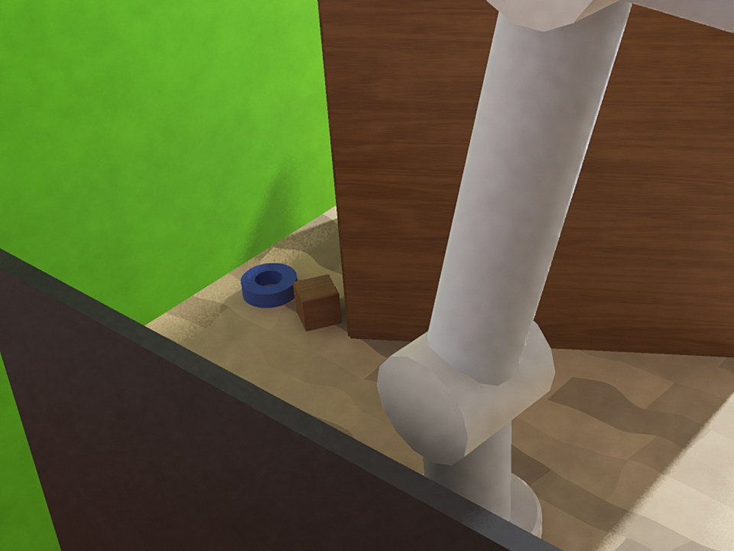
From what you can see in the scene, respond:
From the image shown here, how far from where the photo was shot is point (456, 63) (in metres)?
1.025

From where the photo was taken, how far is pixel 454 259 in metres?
0.768

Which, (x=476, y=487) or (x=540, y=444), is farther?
(x=540, y=444)

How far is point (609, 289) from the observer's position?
1.133 m

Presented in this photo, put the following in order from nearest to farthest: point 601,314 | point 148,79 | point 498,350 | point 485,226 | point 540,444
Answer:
point 485,226 < point 498,350 < point 540,444 < point 601,314 < point 148,79

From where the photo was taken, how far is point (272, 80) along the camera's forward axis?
5.496 feet

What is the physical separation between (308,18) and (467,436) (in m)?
1.021

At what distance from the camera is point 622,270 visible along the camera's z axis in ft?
3.667

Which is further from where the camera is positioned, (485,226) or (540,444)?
(540,444)

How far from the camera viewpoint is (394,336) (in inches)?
47.67

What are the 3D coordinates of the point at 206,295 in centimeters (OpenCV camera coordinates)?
(-18.7, 2.4, 130.9)

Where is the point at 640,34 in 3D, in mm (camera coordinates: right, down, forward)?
(238, -210, 981)

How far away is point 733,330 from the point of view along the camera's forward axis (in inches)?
44.70

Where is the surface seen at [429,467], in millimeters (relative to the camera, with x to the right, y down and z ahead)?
(50, 154, 904)

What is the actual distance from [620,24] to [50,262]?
3.320ft

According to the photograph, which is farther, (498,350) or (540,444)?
(540,444)

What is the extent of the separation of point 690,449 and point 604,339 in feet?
0.537

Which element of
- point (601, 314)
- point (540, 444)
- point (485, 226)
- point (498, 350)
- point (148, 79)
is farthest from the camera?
point (148, 79)

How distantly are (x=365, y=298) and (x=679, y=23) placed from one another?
42.3cm

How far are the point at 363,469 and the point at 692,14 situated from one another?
0.379 m

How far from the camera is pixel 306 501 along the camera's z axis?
2.836 ft

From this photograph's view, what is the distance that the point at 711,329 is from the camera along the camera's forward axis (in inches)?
44.85

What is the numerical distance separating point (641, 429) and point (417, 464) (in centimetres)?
21.7
